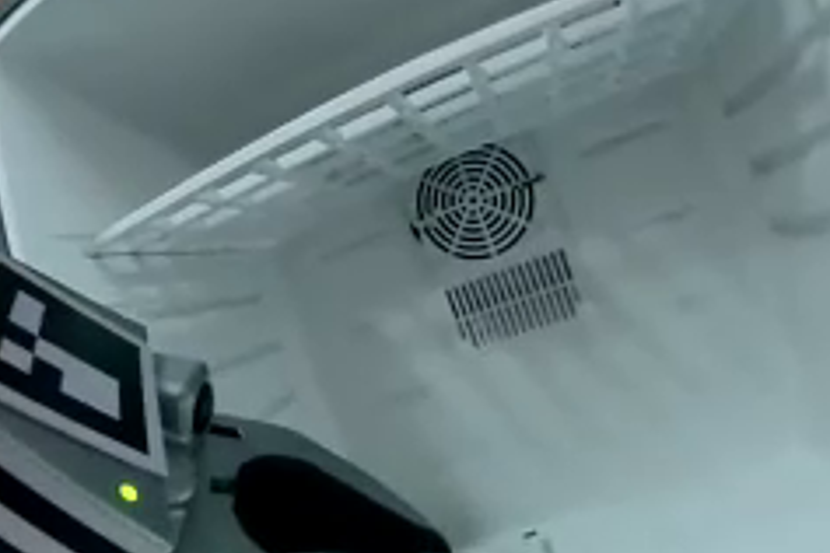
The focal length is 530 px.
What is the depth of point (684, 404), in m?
0.329
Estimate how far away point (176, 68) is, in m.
0.306
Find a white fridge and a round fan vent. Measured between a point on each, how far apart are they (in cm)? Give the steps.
White fridge: at (684, 414), depth ~ 32.9 cm
Round fan vent: at (471, 204), depth ~ 35.9 cm
Gap across the image ~ 20.4 cm
Depth gap = 35.9 - 32.9 = 3.0 cm
Distance = sqrt(gap across the image**2 + depth gap**2) = sqrt(20.4**2 + 3.0**2) = 20.6 cm
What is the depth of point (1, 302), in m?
0.121
